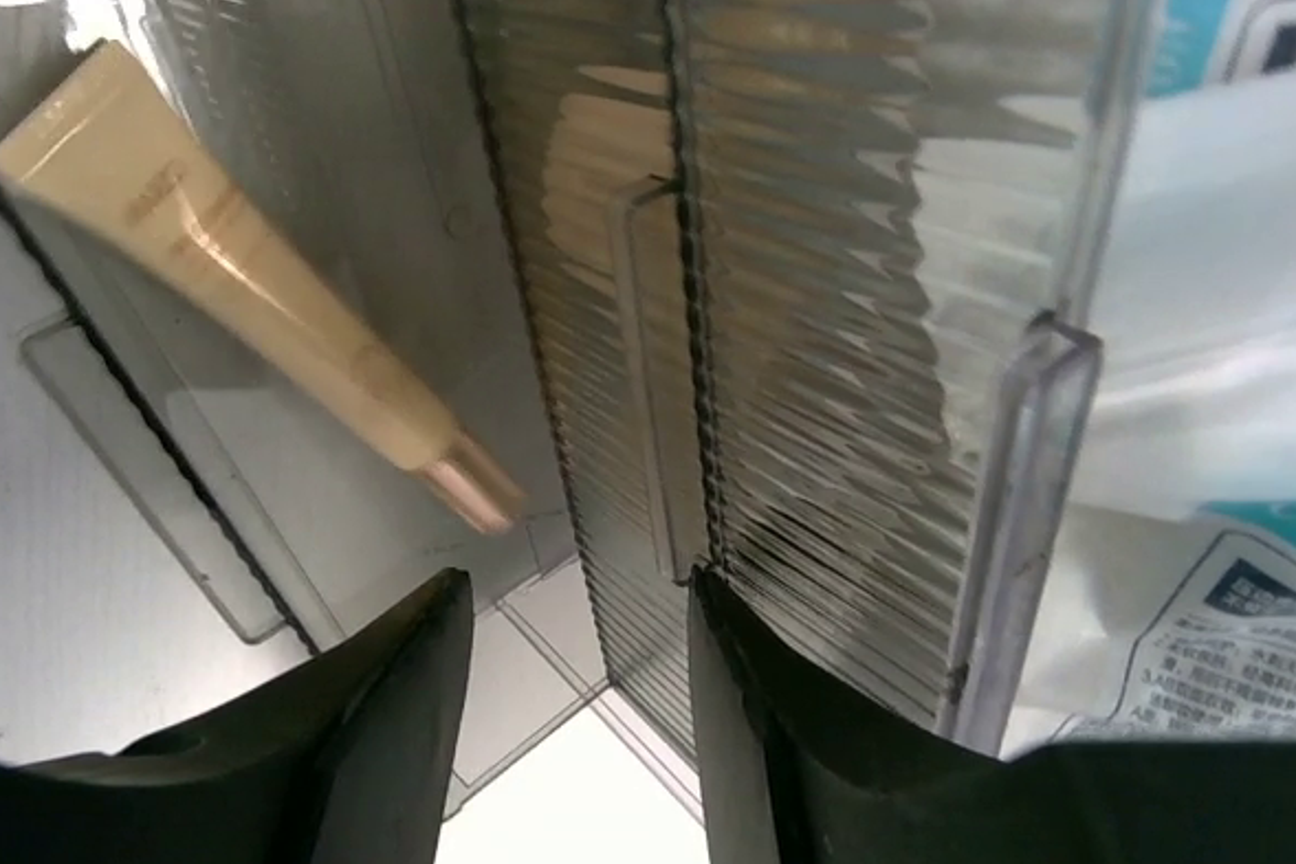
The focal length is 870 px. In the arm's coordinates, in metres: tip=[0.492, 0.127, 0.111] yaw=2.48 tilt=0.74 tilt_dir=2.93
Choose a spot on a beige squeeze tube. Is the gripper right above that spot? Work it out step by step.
Beige squeeze tube: pixel (243, 284)
Spot straight below the gripper: (407, 445)
Gap right in the image ≈ -0.026 m
Gap up in the image ≈ 0.041 m
Image right, in the arm's axes = (cos(yaw), sin(yaw)) = (cos(2.48), sin(2.48)) = (-0.789, 0.614)
Image up, in the arm's axes = (-sin(yaw), cos(yaw)) = (-0.614, -0.789)
Move = gap right * image right + gap up * image up = -0.026 * (-0.789, 0.614) + 0.041 * (-0.614, -0.789) = (-0.005, -0.048) m
Target = tip + move = (0.492, 0.127) + (-0.005, -0.048) = (0.487, 0.079) m
Distance to move = sqrt((-0.005)^2 + (-0.048)^2) = 0.048 m
Lined up (within 0.02 m)? 0.048 >= 0.02, so no
